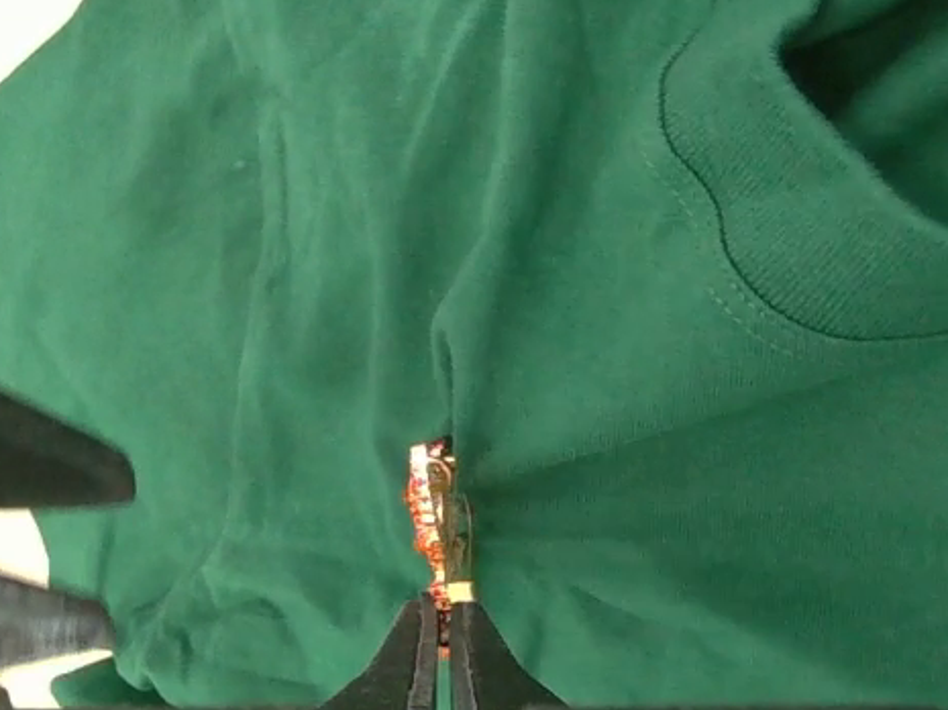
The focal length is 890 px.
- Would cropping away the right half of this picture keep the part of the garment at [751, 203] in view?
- No
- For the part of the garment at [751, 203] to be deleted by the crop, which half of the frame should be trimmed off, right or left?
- Right
